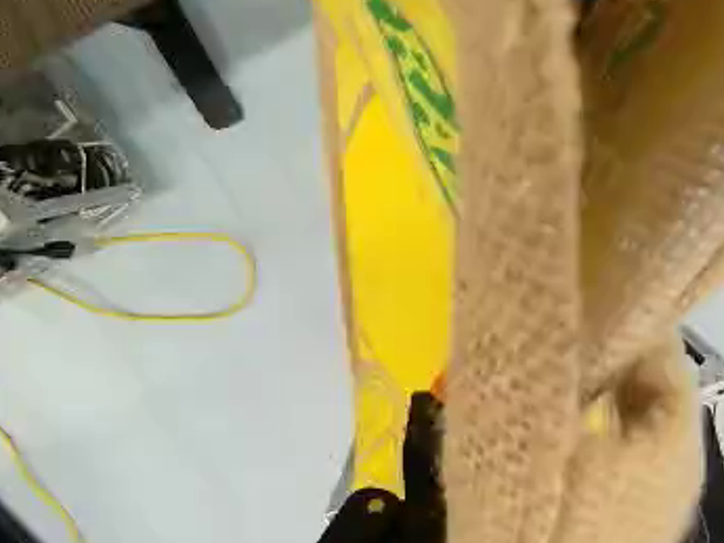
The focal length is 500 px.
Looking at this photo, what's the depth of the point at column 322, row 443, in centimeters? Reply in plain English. I'd estimate 128 centimetres.
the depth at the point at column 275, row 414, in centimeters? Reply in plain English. The depth is 128 centimetres.
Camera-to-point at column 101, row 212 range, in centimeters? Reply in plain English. It's roughly 109 centimetres from the lens.
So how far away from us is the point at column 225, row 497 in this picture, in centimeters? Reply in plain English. Its depth is about 138 centimetres.
